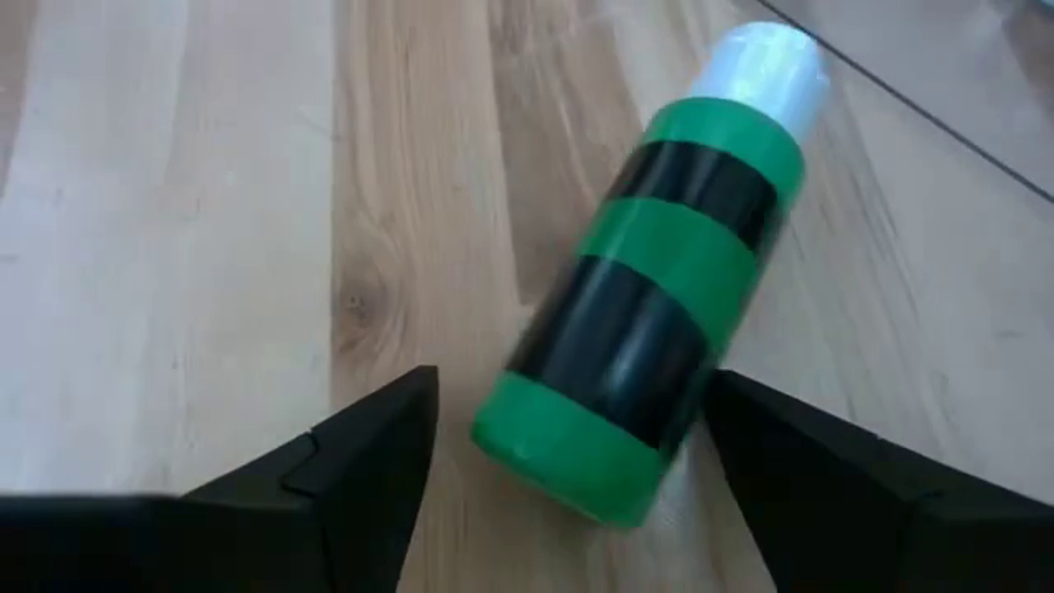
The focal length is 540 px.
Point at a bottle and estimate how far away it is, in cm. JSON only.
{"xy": [587, 412], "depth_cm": 8.6}
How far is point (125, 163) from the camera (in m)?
0.137
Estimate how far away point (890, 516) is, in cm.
6.1
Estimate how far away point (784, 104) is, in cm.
10.4
